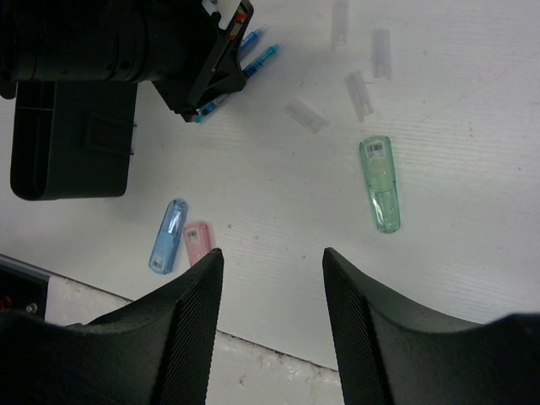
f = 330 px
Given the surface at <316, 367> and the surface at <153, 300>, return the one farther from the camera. the surface at <316, 367>
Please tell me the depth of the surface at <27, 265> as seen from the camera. 45.6 centimeters
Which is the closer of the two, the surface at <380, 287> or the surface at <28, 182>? the surface at <380, 287>
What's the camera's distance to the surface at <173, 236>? 36.2 centimeters
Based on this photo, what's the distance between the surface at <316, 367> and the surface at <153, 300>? 27.8 centimeters
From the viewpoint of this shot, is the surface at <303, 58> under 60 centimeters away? yes
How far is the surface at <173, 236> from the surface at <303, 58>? 22.8 centimeters
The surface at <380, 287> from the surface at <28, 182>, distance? 36.6 centimeters
